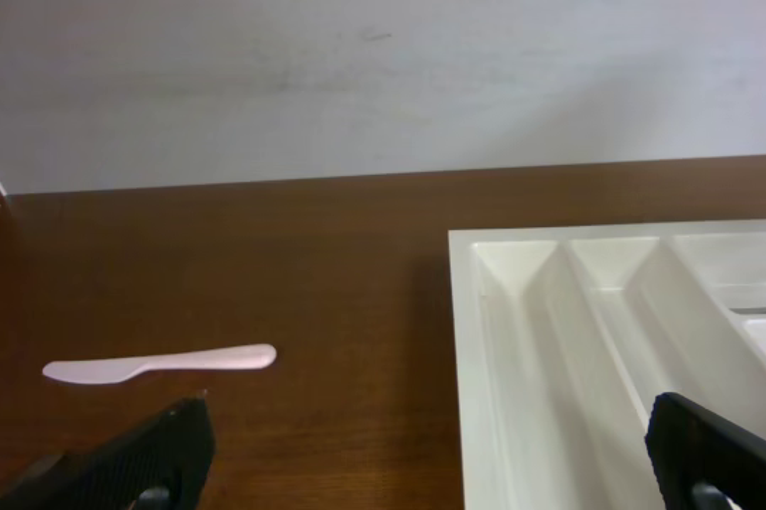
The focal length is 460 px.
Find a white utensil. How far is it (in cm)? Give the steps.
Pixel: (253, 355)
Edges: (46, 375), (274, 356)
Size in the image = sqrt((274 - 46)^2 + (375 - 356)^2) = 229 px
Real size: about 17.0 cm
Distance from the camera = focal length * real size / size in the image = 460 * 17.0 / 229 = 34.1 cm
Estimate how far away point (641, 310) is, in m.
0.360
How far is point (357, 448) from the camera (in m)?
0.278
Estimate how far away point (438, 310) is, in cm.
38.1
